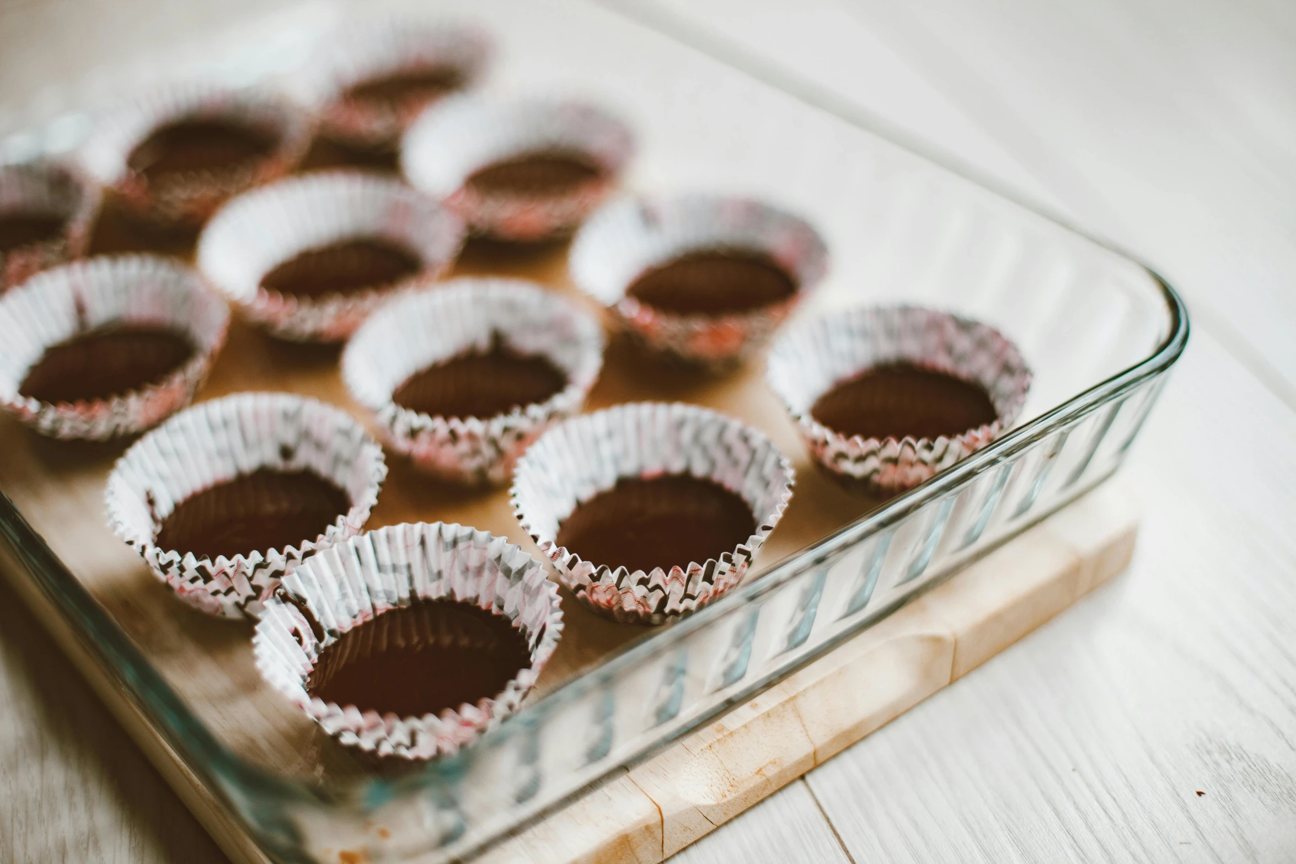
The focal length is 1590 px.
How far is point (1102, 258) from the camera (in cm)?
40.9
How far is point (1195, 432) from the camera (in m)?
0.434
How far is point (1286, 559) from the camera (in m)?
0.397
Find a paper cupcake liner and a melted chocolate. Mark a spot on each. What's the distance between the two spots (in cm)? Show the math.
Paper cupcake liner: at (395, 587), depth ≈ 36.5 cm
Melted chocolate: at (421, 659), depth ≈ 35.1 cm
Offset across the image ≈ 1.7 cm
Depth offset = 36.5 − 35.1 = 1.4 cm
Distance = √(offset across the image² + depth offset²) = √(1.7² + 1.4²) = 2.2 cm
